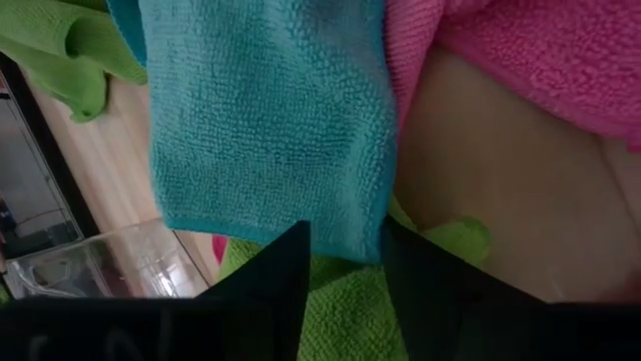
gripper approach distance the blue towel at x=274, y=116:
13 mm
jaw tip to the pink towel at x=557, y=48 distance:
82 mm
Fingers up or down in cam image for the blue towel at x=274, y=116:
Up
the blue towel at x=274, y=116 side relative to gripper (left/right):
Left
